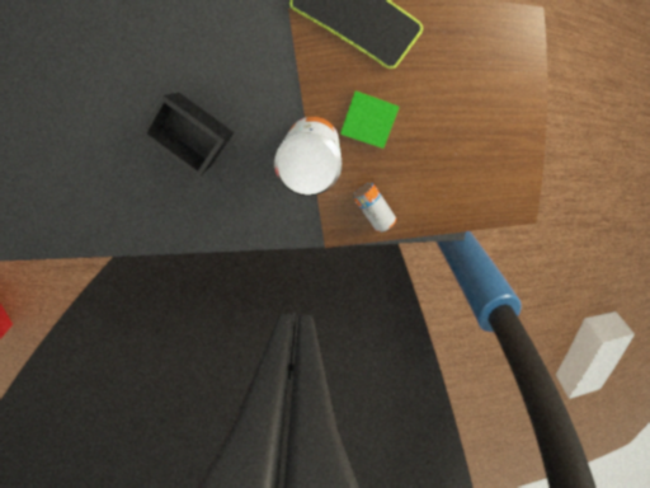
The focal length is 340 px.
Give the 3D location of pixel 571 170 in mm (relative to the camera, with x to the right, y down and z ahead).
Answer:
(1100, -325, 1206)

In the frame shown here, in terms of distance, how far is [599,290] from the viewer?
153.6 cm

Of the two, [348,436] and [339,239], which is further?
[348,436]

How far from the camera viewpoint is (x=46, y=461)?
1.419 feet

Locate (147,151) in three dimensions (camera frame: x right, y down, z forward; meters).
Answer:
(-0.259, -0.135, 0.436)

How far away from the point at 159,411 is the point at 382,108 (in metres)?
0.700

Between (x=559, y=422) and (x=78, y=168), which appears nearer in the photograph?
(x=559, y=422)

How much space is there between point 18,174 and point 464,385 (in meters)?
2.295

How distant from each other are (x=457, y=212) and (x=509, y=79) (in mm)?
212

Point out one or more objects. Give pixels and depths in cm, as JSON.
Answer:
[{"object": "battery", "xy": [375, 207], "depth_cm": 44.2}, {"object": "tile", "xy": [370, 120], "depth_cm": 41.0}, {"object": "phone", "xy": [366, 26], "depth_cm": 35.0}, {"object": "can", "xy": [309, 158], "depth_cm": 32.1}, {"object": "tray", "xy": [185, 134], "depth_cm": 42.3}]

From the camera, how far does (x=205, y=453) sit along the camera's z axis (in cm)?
51.7

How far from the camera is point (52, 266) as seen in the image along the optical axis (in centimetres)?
148.6

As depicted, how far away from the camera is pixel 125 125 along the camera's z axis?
1.361ft

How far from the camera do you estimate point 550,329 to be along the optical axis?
5.484 ft

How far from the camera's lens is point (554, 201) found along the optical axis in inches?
50.42

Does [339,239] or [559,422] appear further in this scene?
[339,239]

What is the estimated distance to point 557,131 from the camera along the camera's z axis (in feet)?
3.697

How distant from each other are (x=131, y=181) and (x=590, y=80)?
163.5 centimetres
